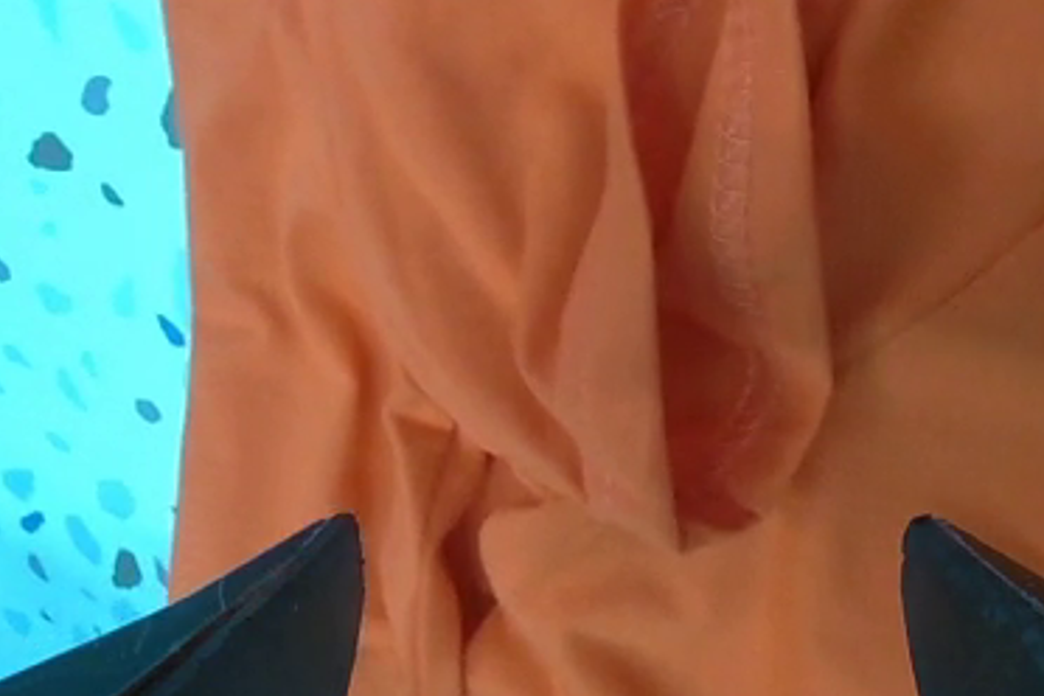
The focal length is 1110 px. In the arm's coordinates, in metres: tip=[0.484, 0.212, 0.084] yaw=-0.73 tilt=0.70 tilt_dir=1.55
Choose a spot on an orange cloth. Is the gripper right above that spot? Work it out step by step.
Orange cloth: at (750, 144)
Spot straight below the gripper: (767, 428)
Gap right in the picture ~ -0.002 m
Gap up in the picture ~ 0.048 m
Picture right, in the arm's axes = (cos(yaw), sin(yaw)) = (cos(-0.73), sin(-0.73)) = (0.745, -0.667)
Picture up, in the arm's axes = (-sin(yaw), cos(yaw)) = (0.667, 0.745)
Move = gap right * picture right + gap up * picture up = -0.002 * (0.745, -0.667) + 0.048 * (0.667, 0.745) = (0.031, 0.037) m
Target = tip + move = (0.484, 0.212) + (0.031, 0.037) = (0.515, 0.249) m
Length of the move = sqrt(0.031**2 + 0.037**2) = 0.048 m
Lined up (within 0.02 m)? 0.048 >= 0.02, so no
